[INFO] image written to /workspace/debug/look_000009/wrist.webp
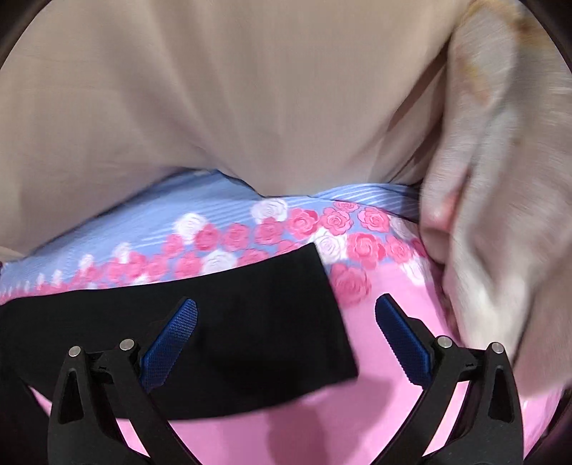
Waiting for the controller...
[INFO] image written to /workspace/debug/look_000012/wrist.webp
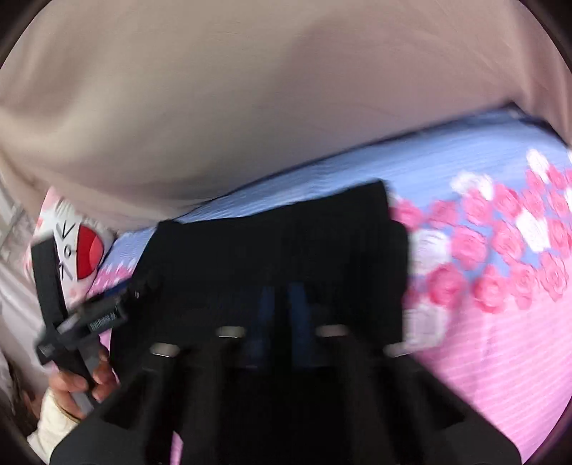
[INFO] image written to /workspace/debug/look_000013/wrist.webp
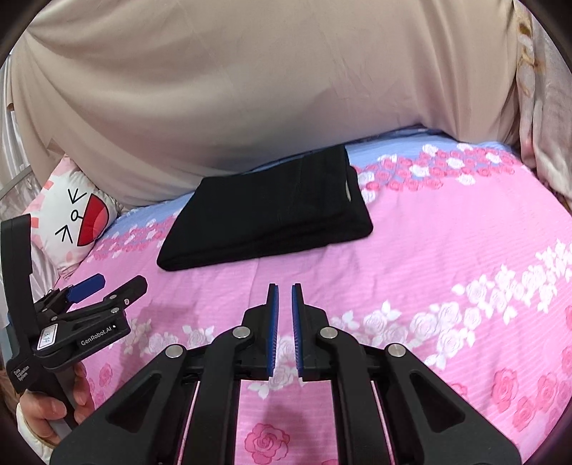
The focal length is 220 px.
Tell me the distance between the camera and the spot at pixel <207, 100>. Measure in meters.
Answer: around 0.317 m
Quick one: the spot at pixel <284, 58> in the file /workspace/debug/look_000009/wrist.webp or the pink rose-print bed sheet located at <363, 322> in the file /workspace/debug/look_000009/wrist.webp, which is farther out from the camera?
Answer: the pink rose-print bed sheet located at <363, 322> in the file /workspace/debug/look_000009/wrist.webp
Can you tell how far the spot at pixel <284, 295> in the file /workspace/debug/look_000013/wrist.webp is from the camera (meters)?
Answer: around 0.227 m
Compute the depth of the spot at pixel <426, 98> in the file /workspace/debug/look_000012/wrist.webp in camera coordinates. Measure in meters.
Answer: around 0.144 m
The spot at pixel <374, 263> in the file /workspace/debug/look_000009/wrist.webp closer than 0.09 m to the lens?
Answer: no
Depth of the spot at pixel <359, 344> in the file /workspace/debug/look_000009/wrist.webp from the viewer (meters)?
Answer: around 0.149 m
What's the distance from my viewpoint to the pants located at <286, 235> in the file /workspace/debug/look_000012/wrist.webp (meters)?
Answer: around 0.183 m
